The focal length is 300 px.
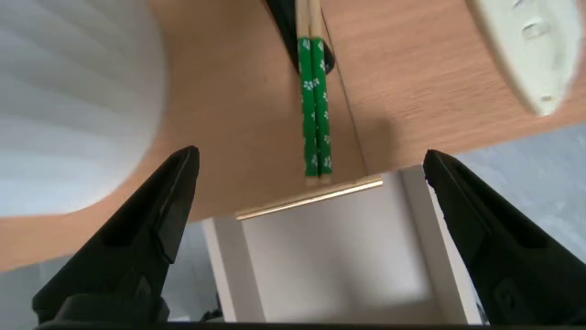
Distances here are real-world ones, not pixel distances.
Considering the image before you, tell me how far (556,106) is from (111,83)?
22.4 centimetres

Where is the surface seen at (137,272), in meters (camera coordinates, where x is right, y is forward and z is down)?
(-0.038, 0.074, 0.027)

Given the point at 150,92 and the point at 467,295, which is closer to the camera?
the point at 150,92

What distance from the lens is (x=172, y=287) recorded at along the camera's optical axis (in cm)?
95.5

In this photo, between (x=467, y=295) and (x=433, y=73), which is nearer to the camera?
(x=433, y=73)

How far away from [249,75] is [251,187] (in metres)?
0.07

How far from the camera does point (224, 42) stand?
7.31 inches

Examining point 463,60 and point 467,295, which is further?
point 467,295

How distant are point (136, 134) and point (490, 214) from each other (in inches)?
6.75

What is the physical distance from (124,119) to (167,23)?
7.6 cm

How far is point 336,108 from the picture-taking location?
17.2 cm

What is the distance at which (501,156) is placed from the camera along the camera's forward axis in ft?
2.69

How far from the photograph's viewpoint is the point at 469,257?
0.10 m

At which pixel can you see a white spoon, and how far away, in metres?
[523,46], 0.156 metres

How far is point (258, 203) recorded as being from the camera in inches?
6.83

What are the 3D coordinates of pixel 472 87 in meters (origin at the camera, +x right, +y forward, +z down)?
(0.099, 0.164, -0.042)

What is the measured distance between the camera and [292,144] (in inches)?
6.83

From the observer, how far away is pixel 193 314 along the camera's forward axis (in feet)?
3.12
